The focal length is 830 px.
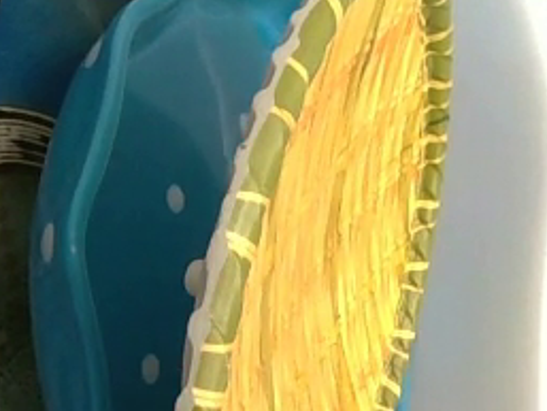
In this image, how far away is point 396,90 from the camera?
0.214 m

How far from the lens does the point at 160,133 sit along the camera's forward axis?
0.212 m

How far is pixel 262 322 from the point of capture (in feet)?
0.540

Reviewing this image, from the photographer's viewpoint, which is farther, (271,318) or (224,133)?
(224,133)

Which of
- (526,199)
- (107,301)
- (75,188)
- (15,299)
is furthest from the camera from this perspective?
(526,199)

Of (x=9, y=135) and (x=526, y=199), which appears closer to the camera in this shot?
(x=9, y=135)

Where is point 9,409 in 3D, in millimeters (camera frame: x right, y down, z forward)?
(-70, 53, 210)

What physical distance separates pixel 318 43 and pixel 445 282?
0.201m

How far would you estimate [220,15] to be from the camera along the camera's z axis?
9.10 inches

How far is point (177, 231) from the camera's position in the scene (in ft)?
0.708

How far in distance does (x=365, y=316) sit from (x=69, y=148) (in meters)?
0.095

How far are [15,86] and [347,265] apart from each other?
0.317 feet

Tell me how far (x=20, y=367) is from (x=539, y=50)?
0.677ft

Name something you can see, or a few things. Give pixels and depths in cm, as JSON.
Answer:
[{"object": "blue dotted plate", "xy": [130, 220], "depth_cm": 19.8}, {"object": "bin", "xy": [501, 243], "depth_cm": 31.5}]

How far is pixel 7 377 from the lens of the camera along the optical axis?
21.1 centimetres

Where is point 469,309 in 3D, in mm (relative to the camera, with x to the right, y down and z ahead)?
(74, 40, 316)

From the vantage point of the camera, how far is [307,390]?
0.637 feet

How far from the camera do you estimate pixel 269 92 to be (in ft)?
0.427
